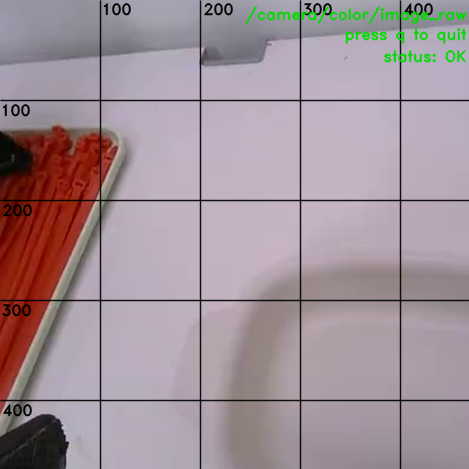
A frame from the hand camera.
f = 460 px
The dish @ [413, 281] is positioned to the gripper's right.
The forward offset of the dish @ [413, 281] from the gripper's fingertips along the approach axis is 16 cm.
